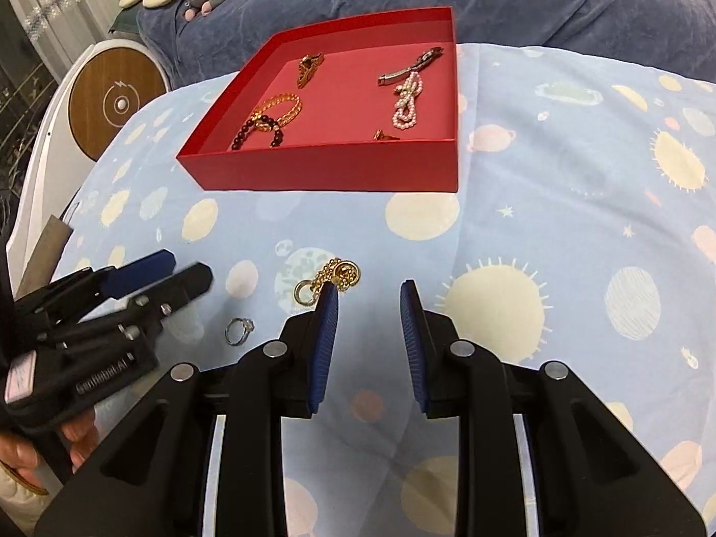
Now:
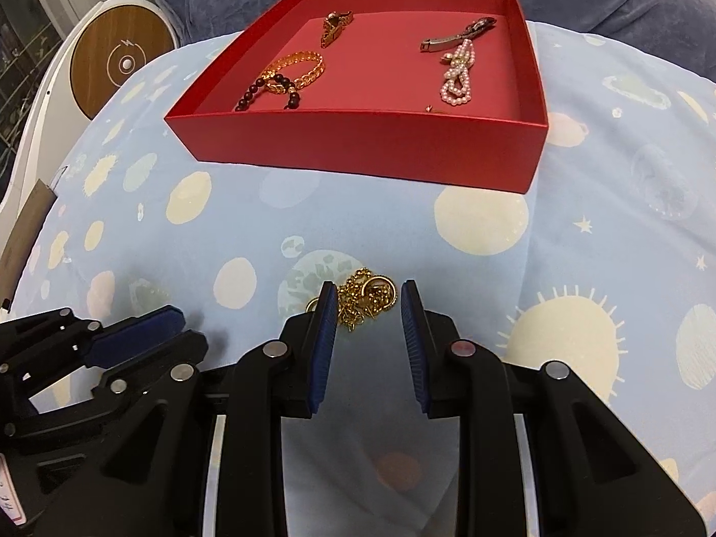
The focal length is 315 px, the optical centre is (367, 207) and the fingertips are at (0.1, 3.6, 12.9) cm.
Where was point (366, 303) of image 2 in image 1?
[337, 282]
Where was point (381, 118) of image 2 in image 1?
[346, 148]
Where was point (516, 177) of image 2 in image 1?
[447, 181]
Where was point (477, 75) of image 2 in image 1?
[422, 101]
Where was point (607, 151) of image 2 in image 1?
[532, 149]
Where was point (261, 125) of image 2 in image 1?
[253, 160]
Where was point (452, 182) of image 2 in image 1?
[400, 189]
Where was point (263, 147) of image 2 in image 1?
[256, 176]
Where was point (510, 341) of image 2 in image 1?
[446, 302]
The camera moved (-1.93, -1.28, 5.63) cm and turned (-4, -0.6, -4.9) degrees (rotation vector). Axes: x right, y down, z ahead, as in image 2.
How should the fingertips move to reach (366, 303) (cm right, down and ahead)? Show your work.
In image 1: (337, 282)
Lens distortion: small
With the camera's turn undone = (337, 282) rotated by (4, 0.6, 4.9) degrees = (335, 256)
Parallax in y = 256 - 303 = -47 px
Pixels from centre = 256 - 207 = 49 px
Depth = (focal length * move down - pixels from centre * move ahead) / parallax = (315 * (-1.28) - 49 * 5.63) / (-47) = (-403.2 - 275.87) / (-47) = -679.07 / (-47) = 14.4 cm
Right of the camera = (x - centre x) * depth / focal length = (366 - 367) * 14.4 / 315 = 0.0 cm
Down from the camera = (y - centre y) * depth / focal length = (303 - 207) * 14.4 / 315 = 4.4 cm
Offset = (right, down, depth) - fingertips = (0.0, 4.4, 14.4) - (0.1, 3.6, 12.9) = (-0.1, 0.8, 1.5) cm
Between the fingers? maybe
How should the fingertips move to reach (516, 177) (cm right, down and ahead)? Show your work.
In image 1: (447, 181)
Lens distortion: too large to triangulate
Depth: about 14.5 cm
Right of the camera: about 7.5 cm
Down from the camera: about -1.5 cm
Offset = (right, down, depth) - fingertips = (7.5, -1.5, 14.5) - (0.1, 3.6, 12.9) = (7.4, -5.1, 1.6) cm
Between the fingers? no
